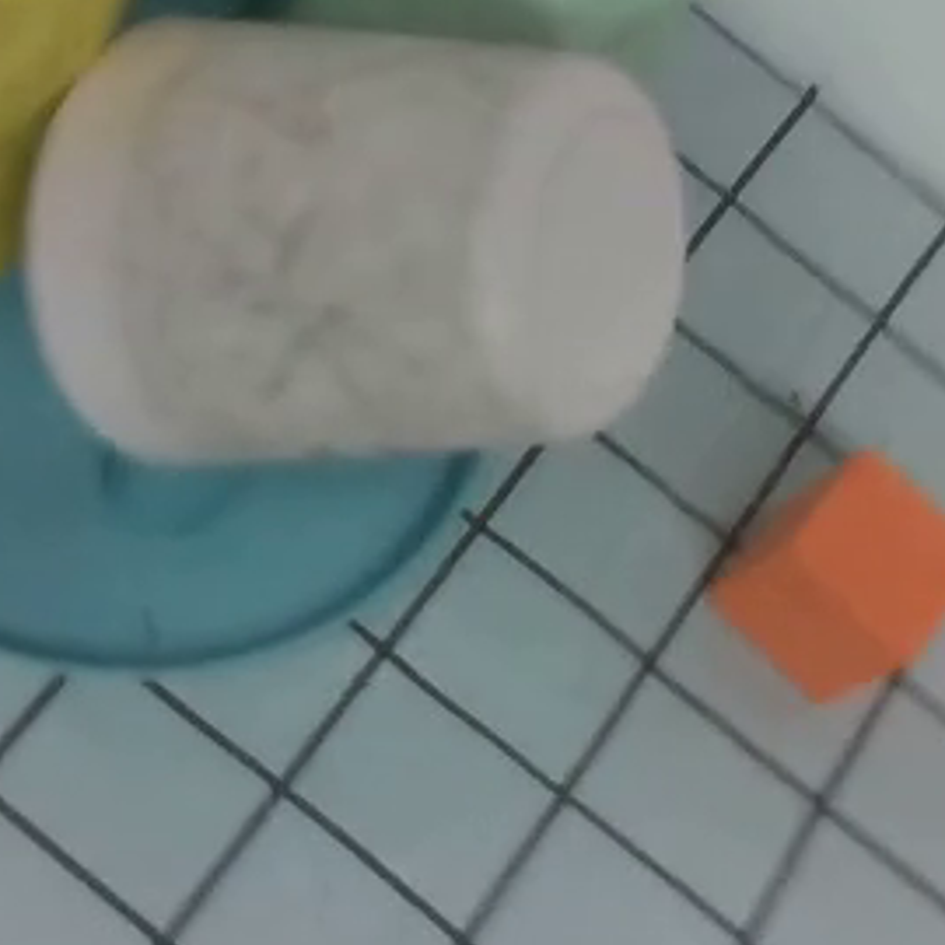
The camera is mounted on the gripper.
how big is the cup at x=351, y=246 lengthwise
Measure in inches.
4.2
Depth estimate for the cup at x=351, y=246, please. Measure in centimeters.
32.2
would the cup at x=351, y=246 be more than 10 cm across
no
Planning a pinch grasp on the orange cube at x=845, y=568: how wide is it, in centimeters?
5.2
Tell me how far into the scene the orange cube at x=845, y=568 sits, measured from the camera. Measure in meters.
0.465
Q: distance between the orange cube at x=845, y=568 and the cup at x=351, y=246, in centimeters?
19.1
